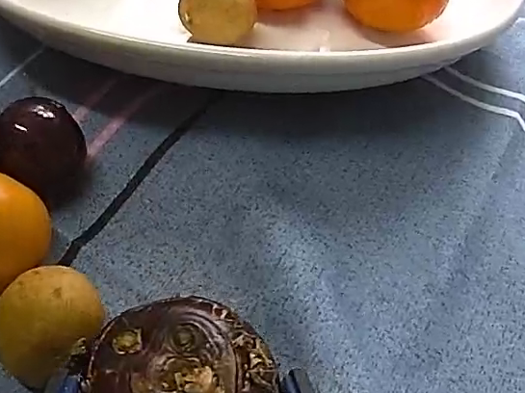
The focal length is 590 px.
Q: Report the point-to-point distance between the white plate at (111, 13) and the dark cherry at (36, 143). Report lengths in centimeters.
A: 9.0 centimeters.
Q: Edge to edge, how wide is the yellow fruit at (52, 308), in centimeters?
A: 2.1 centimeters.
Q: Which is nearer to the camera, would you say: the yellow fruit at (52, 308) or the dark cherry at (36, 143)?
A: The yellow fruit.
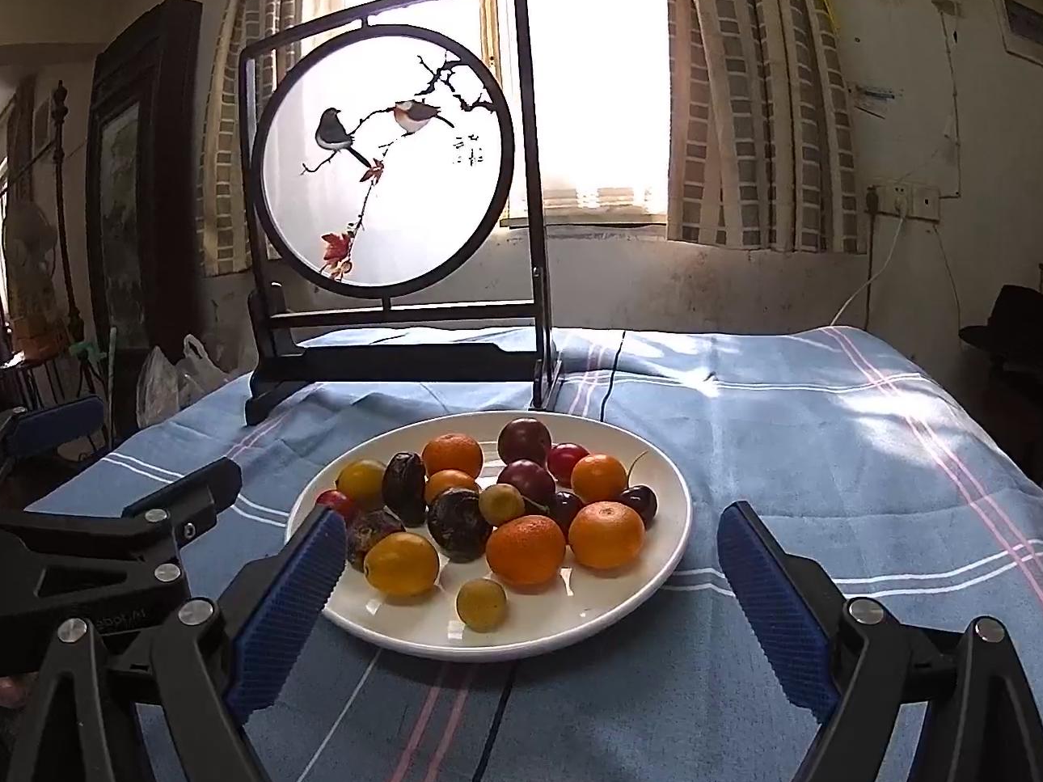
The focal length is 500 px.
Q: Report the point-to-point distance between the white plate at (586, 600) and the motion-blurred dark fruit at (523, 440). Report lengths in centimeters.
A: 14.8 centimeters.
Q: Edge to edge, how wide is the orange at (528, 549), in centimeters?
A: 4.2 centimeters.
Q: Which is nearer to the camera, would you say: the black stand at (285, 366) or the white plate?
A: The white plate.
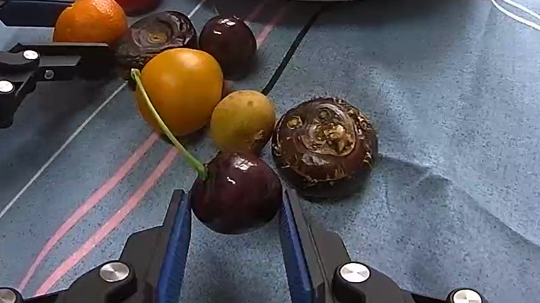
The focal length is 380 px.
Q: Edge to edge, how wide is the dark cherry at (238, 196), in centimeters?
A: 2.9 centimeters.
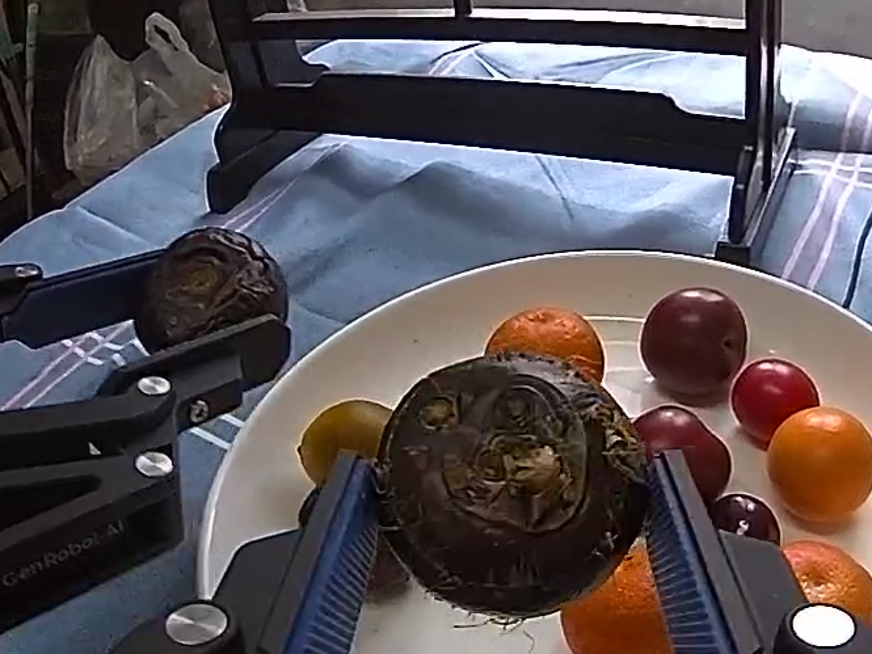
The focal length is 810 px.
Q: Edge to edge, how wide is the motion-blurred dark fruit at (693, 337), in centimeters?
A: 4.0 centimeters.
